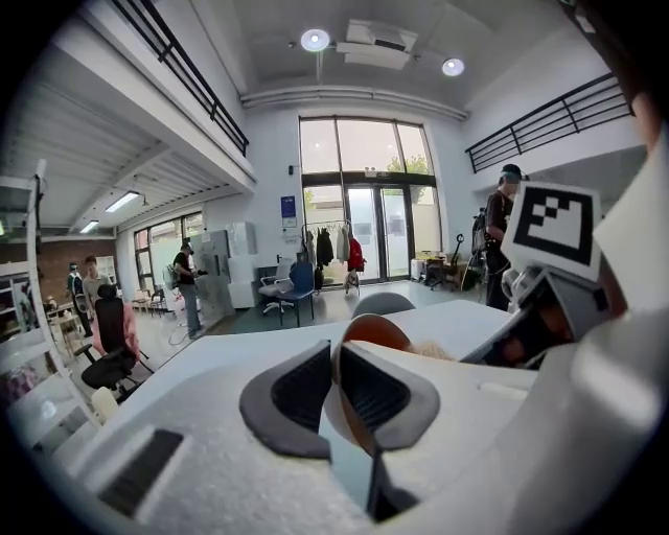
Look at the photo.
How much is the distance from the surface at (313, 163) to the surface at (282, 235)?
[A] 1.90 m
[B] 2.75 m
[A] 1.90 m
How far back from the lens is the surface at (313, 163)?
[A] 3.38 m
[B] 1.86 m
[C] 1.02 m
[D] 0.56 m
[A] 3.38 m
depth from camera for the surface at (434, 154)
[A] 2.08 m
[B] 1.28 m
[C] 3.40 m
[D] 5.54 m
[C] 3.40 m
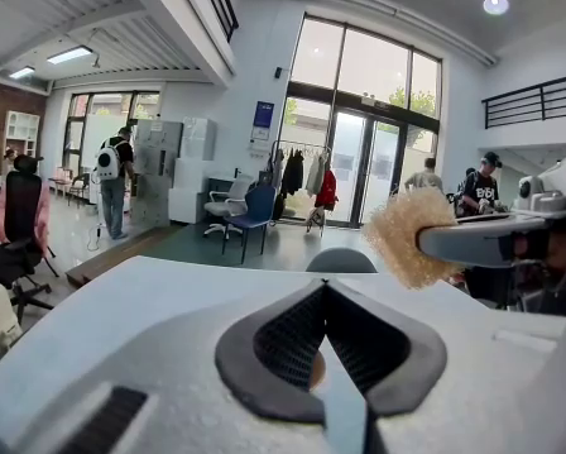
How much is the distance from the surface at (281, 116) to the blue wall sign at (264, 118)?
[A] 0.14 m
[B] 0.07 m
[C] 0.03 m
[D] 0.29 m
[D] 0.29 m
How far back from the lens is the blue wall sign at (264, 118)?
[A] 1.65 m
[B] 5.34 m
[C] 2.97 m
[C] 2.97 m
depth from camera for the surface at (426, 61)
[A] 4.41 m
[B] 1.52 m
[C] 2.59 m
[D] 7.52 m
[C] 2.59 m
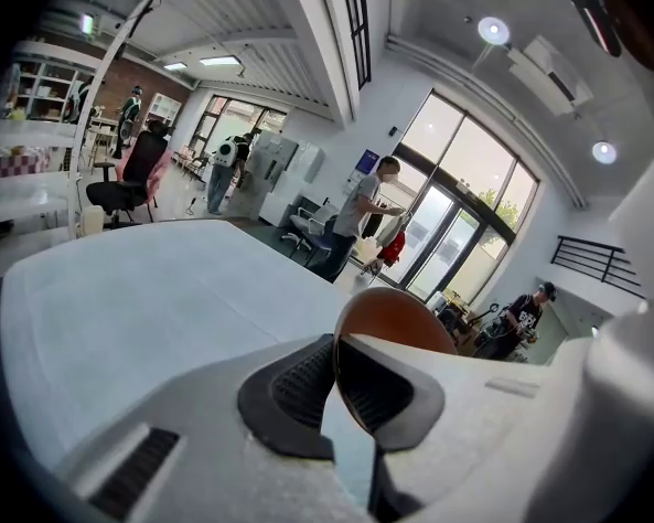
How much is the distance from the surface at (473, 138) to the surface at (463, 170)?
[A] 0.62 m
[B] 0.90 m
[B] 0.90 m
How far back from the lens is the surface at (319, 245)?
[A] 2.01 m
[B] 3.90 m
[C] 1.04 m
[A] 2.01 m
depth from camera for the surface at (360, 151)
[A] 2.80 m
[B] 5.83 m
[A] 2.80 m
